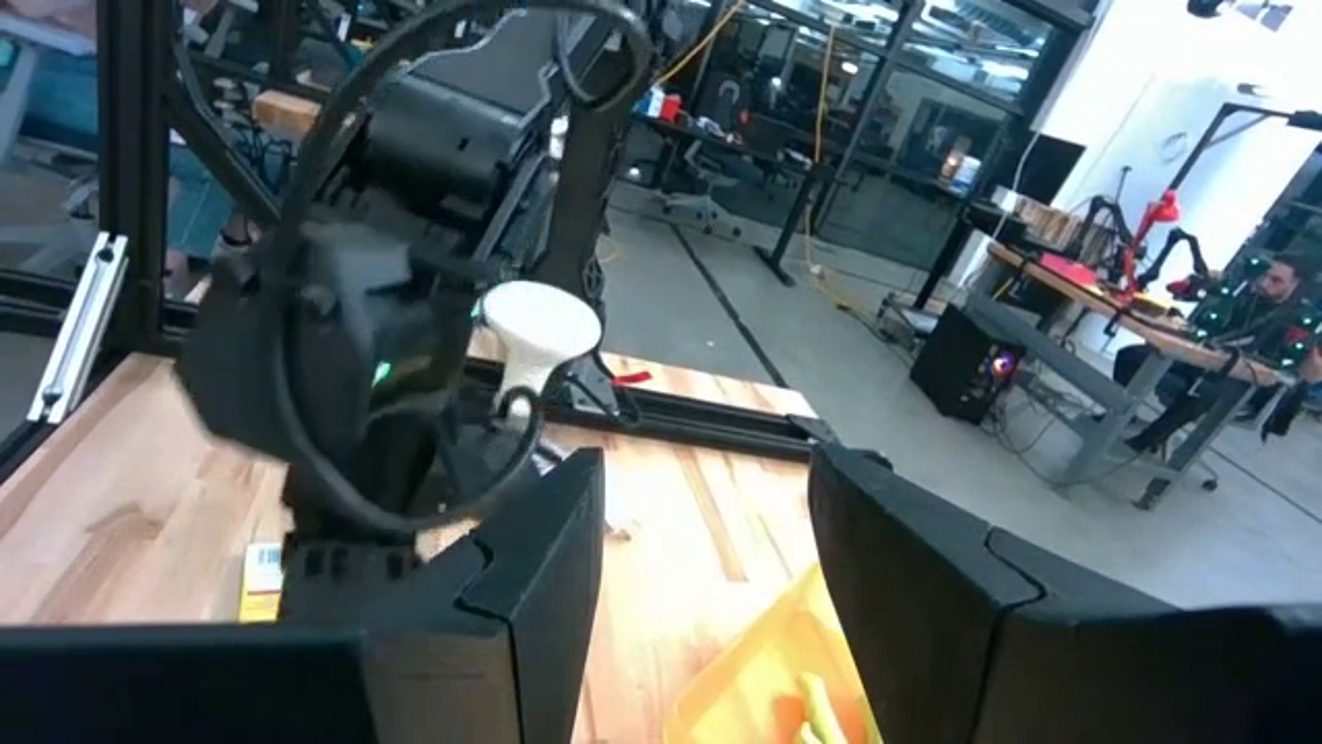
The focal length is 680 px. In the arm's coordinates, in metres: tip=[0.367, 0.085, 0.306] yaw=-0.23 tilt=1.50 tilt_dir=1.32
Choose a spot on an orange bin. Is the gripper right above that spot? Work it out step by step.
Orange bin: at (740, 705)
Going straight down, the gripper lands: below the image
Error right in the image ≈ 0.141 m
Error up in the image ≈ 0.234 m
Image right, in the arm's axes = (cos(yaw), sin(yaw)) = (cos(-0.23), sin(-0.23)) = (0.974, -0.228)
Image up, in the arm's axes = (-sin(yaw), cos(yaw)) = (0.228, 0.974)
Move = error right * image right + error up * image up = 0.141 * (0.974, -0.228) + 0.234 * (0.228, 0.974) = (0.191, 0.196) m
Target = tip + move = (0.367, 0.085) + (0.191, 0.196) = (0.558, 0.281) m
Distance to move = sqrt(0.191^2 + 0.196^2) = 0.274 m
Lined up (within 0.02 m)? 0.274 >= 0.02, so no
